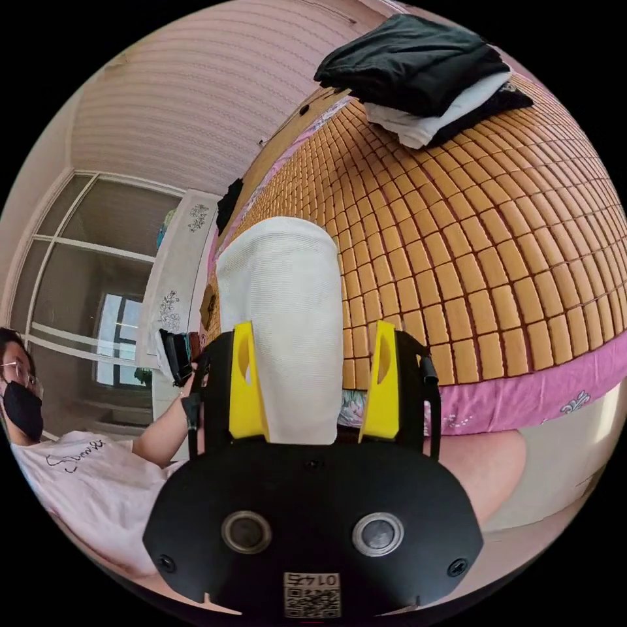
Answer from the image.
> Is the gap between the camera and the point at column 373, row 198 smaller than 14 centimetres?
Nope
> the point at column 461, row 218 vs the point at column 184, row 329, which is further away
The point at column 184, row 329
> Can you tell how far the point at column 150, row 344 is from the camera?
110 centimetres
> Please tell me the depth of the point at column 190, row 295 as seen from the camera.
136 centimetres
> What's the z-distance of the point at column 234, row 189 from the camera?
132 centimetres
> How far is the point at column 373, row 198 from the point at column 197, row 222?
194 centimetres
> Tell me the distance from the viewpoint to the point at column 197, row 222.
147 centimetres
